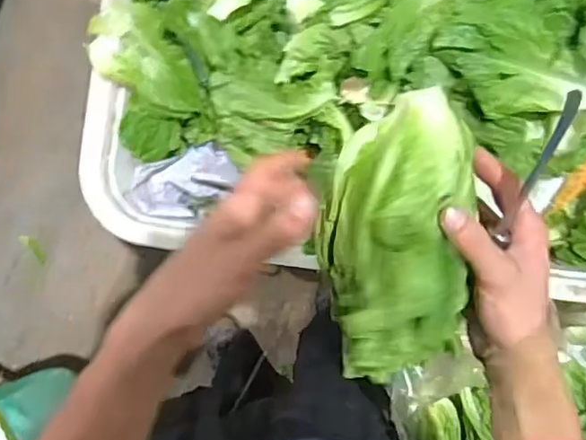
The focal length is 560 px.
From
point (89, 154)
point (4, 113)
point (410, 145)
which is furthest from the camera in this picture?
point (4, 113)

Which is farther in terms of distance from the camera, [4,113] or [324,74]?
[4,113]

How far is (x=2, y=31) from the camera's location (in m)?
1.511

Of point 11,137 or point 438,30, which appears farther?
point 11,137

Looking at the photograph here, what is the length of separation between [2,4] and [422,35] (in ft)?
4.429

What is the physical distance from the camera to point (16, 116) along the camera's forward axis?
1.532 meters

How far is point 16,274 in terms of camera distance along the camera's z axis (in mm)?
1551

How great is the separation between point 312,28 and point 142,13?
0.709ft

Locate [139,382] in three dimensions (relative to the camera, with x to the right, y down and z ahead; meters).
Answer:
(-0.090, 0.096, 0.327)

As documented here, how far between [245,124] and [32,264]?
3.645ft

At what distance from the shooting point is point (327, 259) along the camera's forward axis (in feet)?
1.402

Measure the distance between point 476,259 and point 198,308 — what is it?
182mm

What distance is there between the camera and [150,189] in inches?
30.44

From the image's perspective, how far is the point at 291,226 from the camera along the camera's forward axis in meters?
0.315

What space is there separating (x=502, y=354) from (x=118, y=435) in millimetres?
259

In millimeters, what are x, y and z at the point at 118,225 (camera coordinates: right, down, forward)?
(-210, 7, 666)

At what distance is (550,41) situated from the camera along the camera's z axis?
1.985ft

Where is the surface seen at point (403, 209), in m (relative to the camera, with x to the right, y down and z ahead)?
(0.069, -0.006, 0.352)

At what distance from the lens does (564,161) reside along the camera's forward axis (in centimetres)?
65.4

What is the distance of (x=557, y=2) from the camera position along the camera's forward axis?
59.8 centimetres

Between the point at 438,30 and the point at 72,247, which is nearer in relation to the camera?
the point at 438,30

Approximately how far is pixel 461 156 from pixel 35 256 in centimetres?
145.6

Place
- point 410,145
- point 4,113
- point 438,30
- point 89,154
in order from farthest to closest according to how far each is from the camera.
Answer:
point 4,113 → point 89,154 → point 438,30 → point 410,145
